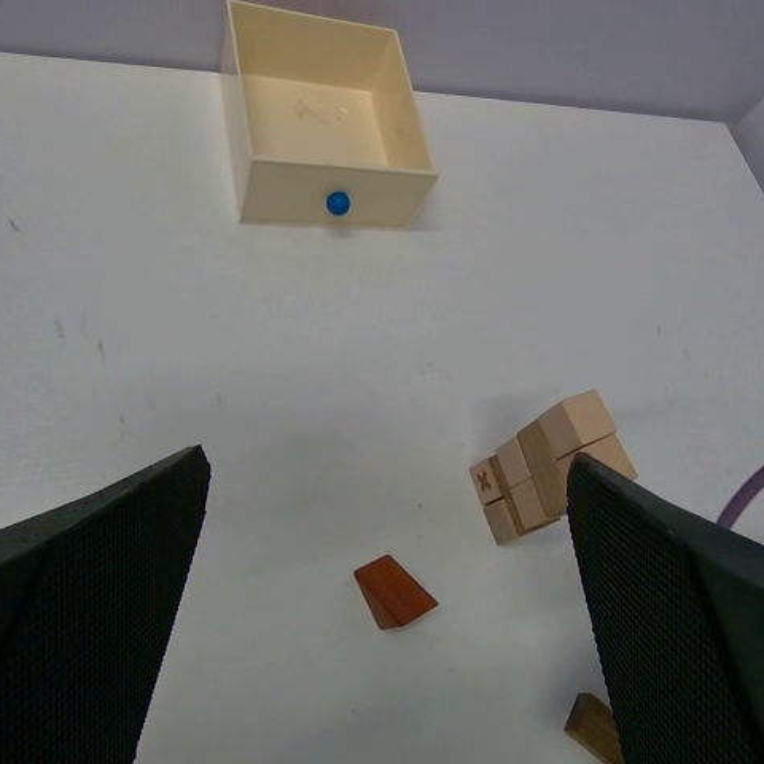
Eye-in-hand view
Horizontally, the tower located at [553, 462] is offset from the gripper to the right.
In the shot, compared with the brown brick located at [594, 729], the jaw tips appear higher.
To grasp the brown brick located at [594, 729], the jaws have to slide right.
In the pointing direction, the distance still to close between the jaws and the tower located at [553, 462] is 133 mm.
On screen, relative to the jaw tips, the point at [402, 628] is lower.
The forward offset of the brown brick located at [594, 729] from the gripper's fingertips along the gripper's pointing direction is 8 mm.
